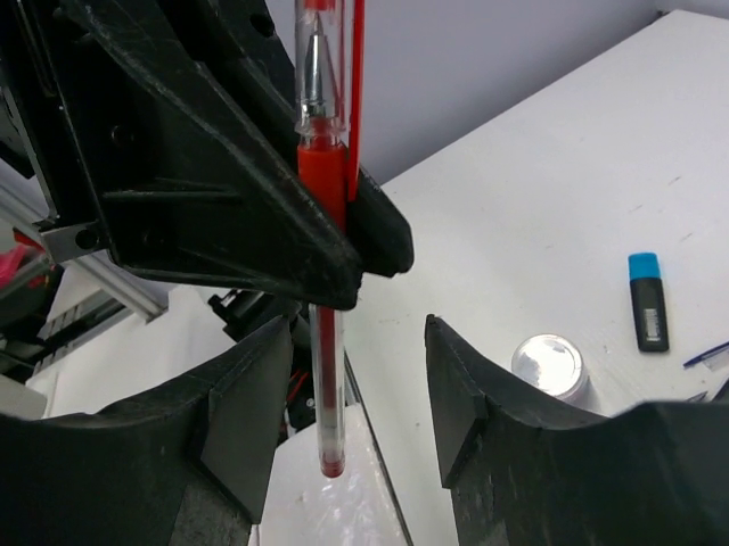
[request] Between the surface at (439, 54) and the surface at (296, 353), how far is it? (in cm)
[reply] That's roughly 50.2 centimeters.
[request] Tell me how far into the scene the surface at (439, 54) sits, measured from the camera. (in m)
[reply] About 0.690 meters from the camera.
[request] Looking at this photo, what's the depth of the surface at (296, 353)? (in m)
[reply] Estimated at 0.523 meters.
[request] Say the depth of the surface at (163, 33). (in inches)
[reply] Looks like 4.2 inches.
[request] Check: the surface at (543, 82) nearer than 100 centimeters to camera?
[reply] Yes
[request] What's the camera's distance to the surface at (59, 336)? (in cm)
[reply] I'd estimate 90.2 centimeters.
